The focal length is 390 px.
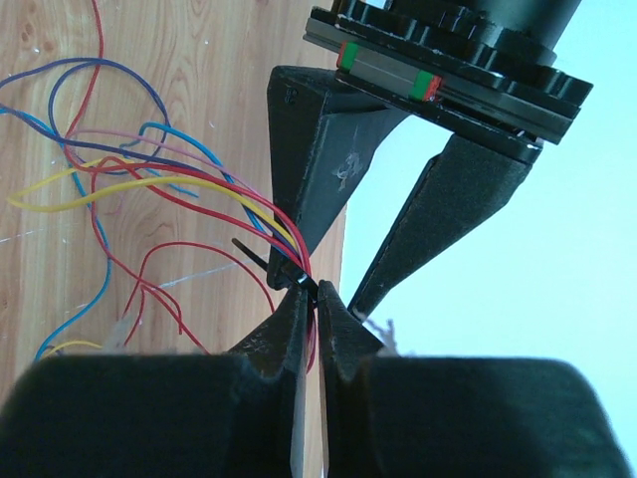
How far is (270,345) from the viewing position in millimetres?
84

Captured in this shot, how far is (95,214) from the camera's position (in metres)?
0.245

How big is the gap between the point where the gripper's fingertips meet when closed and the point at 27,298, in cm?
17.0

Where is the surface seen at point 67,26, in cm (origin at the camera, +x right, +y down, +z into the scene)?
(-14.3, -12.1, 22.0)

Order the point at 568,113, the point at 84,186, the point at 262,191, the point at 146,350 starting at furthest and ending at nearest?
the point at 262,191 > the point at 146,350 > the point at 84,186 > the point at 568,113

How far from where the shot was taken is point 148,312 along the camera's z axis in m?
0.289

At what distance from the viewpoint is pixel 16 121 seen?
203 mm

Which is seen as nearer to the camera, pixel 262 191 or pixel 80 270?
pixel 80 270

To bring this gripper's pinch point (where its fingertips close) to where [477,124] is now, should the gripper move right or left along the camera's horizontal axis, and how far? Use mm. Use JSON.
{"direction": "right", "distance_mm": 49}

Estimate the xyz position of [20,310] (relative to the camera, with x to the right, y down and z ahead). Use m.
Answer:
(-0.164, 0.041, 0.213)

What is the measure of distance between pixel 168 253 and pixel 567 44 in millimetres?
531

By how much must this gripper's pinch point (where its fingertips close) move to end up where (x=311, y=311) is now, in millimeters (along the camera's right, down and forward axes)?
(5, 5, -22)

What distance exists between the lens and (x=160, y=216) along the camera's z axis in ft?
0.951

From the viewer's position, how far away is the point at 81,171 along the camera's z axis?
23.5 cm

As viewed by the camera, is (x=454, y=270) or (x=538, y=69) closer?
(x=538, y=69)

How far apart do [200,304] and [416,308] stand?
13.36 inches

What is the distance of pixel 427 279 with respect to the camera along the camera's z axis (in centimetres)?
55.8

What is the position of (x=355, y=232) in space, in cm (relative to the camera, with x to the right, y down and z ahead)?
(6.2, -0.6, 60.1)

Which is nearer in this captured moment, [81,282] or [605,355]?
[81,282]

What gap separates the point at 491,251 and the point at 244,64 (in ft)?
1.268

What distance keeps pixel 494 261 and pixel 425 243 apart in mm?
453

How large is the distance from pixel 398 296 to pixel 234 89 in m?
0.374

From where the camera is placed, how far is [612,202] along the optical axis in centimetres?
45.2

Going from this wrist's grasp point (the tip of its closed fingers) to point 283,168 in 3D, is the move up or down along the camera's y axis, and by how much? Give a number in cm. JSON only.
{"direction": "up", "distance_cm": 4.3}

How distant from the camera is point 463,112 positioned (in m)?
0.104

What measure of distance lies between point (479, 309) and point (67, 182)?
1.616ft

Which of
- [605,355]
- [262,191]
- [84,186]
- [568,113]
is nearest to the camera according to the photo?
[568,113]
